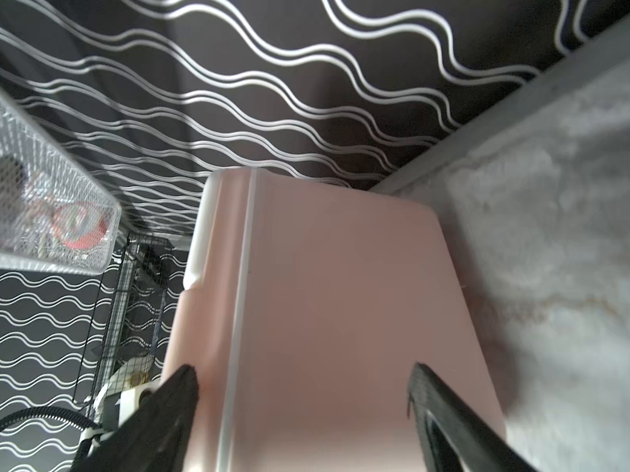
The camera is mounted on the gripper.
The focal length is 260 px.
**I'd like to know how much farther the spot at (49, 155) is than the spot at (592, 216) from where the camera is.
[1] 0.091 m [2] 0.043 m**
[1]

**Would the spot at (94, 270) be more than 0.2 m from the camera in this shot?
[1] Yes [2] No**
[1]

**Quick one: the spot at (330, 176) or the spot at (537, 17), which is farther out from the camera?
[1] the spot at (330, 176) [2] the spot at (537, 17)**
[1]

**Please give distance of the spot at (537, 17) from the spot at (94, 270).
[1] 0.455 m [2] 0.826 m [3] 0.250 m**
[1]

